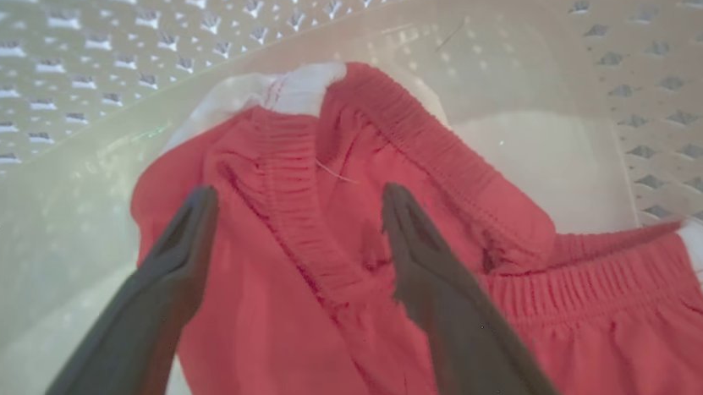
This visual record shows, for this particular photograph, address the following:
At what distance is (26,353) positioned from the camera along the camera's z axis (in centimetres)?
15.4

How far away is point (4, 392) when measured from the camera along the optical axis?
6.14 inches

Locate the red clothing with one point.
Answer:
(536, 346)

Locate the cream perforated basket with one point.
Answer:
(28, 24)

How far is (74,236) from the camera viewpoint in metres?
0.148

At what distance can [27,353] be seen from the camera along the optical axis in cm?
15.4

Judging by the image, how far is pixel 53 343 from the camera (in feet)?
0.509
